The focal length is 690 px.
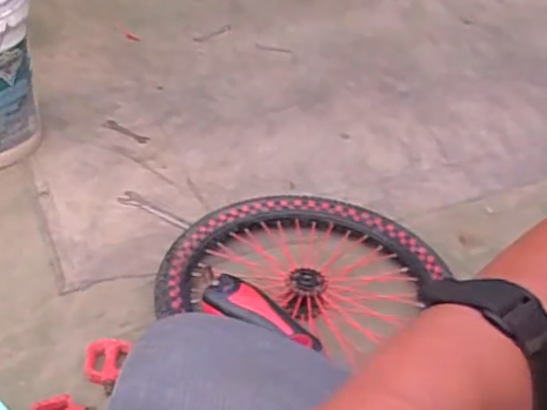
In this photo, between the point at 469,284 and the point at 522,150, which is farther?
the point at 522,150

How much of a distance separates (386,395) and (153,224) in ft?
3.69

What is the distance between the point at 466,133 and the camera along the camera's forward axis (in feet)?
5.35

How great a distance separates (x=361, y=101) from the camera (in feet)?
6.00

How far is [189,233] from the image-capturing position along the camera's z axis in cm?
122.4

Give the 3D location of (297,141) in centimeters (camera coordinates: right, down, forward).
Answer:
(5.3, -15.3, 168.7)

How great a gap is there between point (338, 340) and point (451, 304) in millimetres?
833

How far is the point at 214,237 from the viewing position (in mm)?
1236

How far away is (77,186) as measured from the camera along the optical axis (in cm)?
147.0

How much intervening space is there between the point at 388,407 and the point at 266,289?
88.8 cm

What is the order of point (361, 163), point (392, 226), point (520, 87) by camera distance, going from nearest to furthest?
point (392, 226) → point (361, 163) → point (520, 87)

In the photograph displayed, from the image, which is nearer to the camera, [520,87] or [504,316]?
[504,316]

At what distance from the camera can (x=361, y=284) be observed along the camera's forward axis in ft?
3.80

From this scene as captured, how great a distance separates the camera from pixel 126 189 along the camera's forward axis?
1.46 metres

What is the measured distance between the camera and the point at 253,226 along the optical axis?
1.28 m

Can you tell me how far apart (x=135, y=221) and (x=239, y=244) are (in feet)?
0.78

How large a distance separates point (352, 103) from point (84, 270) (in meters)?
0.89

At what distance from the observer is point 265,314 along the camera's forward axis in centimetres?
106.4

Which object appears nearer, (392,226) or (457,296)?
(457,296)

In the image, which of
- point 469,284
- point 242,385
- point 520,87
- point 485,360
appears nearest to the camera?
point 485,360

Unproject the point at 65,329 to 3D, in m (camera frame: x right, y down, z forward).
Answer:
(-0.338, 0.202, 1.084)

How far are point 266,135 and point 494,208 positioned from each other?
0.56m

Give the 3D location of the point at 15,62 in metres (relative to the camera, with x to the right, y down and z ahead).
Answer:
(-0.556, -0.308, 1.435)
